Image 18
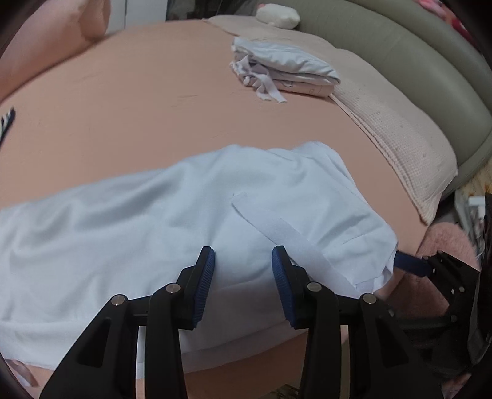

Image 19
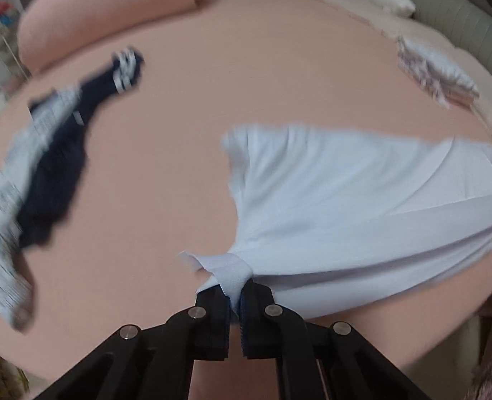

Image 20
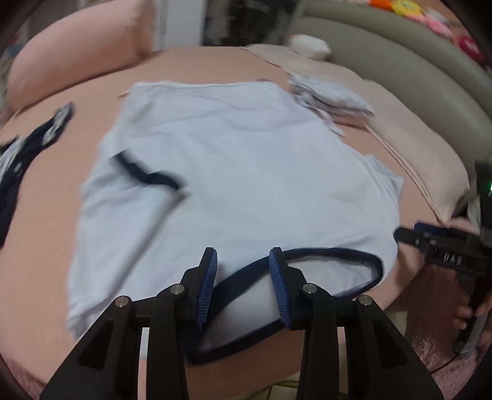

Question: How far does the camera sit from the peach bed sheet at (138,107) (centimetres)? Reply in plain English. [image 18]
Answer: The distance from the camera to the peach bed sheet at (138,107) comes out to 20.0cm.

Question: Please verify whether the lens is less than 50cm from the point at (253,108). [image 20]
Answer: Yes

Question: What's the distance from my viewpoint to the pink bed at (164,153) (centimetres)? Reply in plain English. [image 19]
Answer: From where the picture was taken, the pink bed at (164,153) is about 21.4cm away.

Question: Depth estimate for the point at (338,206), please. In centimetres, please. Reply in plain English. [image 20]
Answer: The distance between the lens and the point at (338,206) is 19.1cm.

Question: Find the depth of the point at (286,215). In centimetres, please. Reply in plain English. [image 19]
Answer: The point at (286,215) lies at roughly 16.1cm from the camera.

